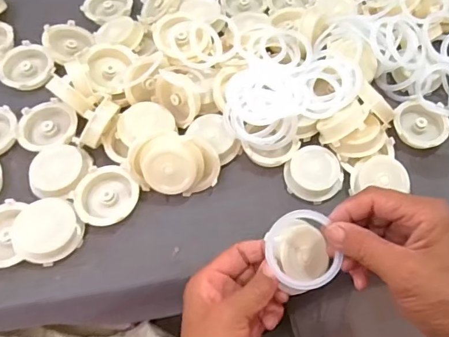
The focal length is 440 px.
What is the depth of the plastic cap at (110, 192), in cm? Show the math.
Edges: (72, 197), (139, 196)
True size: about 6.3 cm
Size in pixels = sqrt((139 - 72)^2 + (197 - 196)^2) = 67 px
Distance = focal length * true size / size in pixels = 440 * 6.3 / 67 = 41.4 cm
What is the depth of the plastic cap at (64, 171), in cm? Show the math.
Edges: (29, 166), (92, 166)
True size: about 6.0 cm
Size in pixels = 92 - 29 = 63 px
Distance = focal length * true size / size in pixels = 440 * 6.0 / 63 = 41.9 cm
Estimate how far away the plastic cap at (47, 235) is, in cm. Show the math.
Edges: (10, 230), (84, 230)
True size: about 6.6 cm
Size in pixels = 84 - 10 = 74 px
Distance = focal length * true size / size in pixels = 440 * 6.6 / 74 = 39.2 cm
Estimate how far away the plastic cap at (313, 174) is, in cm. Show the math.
Edges: (283, 174), (344, 174)
True size: about 6.0 cm
Size in pixels = 344 - 283 = 61 px
Distance = focal length * true size / size in pixels = 440 * 6.0 / 61 = 43.3 cm
